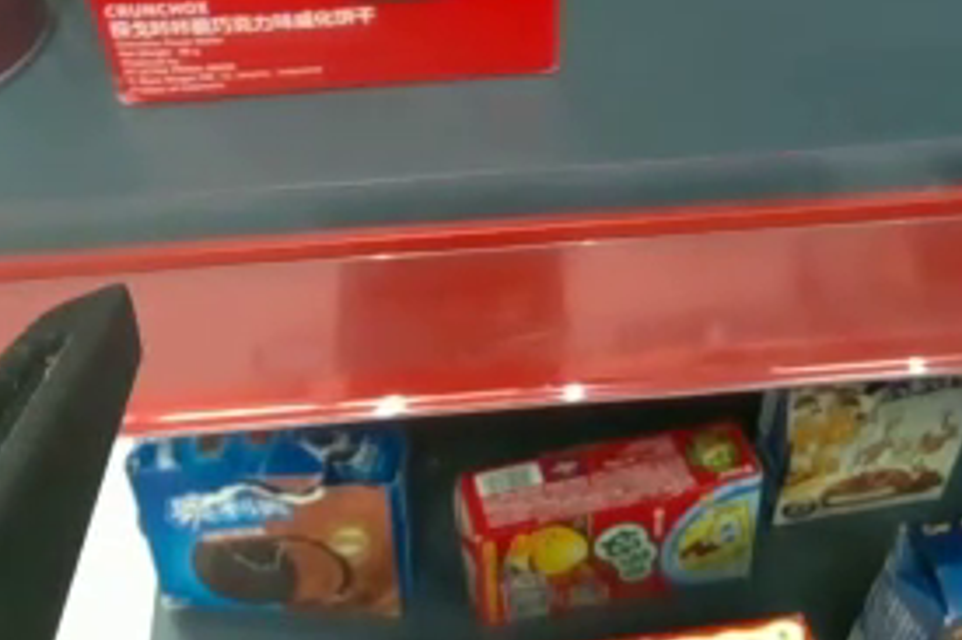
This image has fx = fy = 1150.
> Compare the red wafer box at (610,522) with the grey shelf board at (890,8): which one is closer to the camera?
The grey shelf board.
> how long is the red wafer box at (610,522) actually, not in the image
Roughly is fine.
12 cm.
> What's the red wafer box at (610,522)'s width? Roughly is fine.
7 cm.
